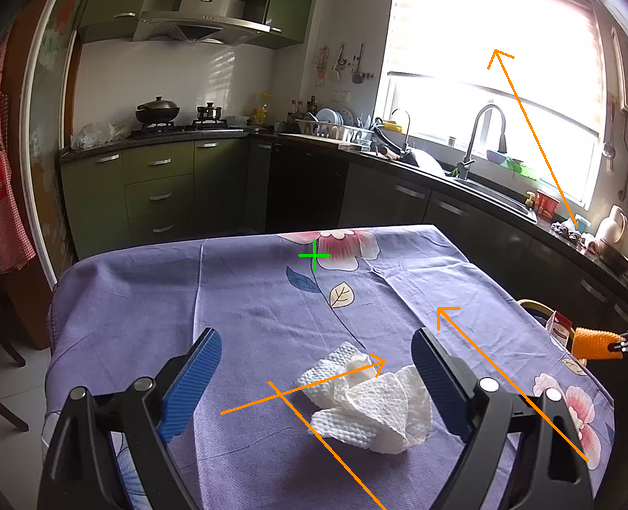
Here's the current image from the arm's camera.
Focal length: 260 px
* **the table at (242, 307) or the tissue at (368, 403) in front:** the tissue
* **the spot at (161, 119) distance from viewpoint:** 50.8 inches
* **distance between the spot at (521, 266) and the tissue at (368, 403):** 32.1 inches
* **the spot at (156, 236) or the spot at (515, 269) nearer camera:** the spot at (515, 269)
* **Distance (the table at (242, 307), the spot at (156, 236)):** 58.8 inches
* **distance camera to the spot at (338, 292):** 12.0 inches
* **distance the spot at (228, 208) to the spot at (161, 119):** 31.4 inches
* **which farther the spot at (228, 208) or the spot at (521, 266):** the spot at (228, 208)
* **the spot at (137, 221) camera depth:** 50.8 inches
